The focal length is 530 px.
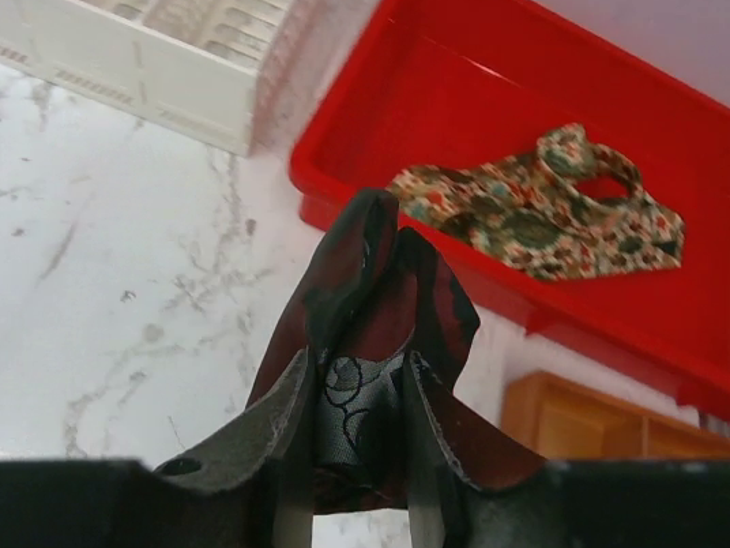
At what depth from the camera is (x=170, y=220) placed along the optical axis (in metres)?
0.39

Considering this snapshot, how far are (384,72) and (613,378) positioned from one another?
0.33 meters

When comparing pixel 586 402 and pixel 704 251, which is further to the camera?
pixel 704 251

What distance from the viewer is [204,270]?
382 mm

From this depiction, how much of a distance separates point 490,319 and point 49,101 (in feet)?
1.25

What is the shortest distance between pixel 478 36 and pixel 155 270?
37.4cm

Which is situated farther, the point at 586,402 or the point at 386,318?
the point at 586,402

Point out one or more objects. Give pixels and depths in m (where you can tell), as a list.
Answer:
- red tray (384, 94): 0.486 m
- dark maroon tie (377, 271)

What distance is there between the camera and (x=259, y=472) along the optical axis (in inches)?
2.57

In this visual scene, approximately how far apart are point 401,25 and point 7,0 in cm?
30.2

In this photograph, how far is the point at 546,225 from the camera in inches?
17.41

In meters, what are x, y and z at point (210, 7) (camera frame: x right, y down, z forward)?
(-0.139, -0.239, 0.481)

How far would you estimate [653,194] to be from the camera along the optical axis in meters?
0.54

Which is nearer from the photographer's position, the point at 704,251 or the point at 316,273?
the point at 316,273

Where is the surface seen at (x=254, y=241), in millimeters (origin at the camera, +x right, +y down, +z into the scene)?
(-83, -24, 402)

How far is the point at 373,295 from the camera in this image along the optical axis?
5.36 inches

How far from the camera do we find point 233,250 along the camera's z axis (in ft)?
1.29

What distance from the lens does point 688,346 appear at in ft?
1.53
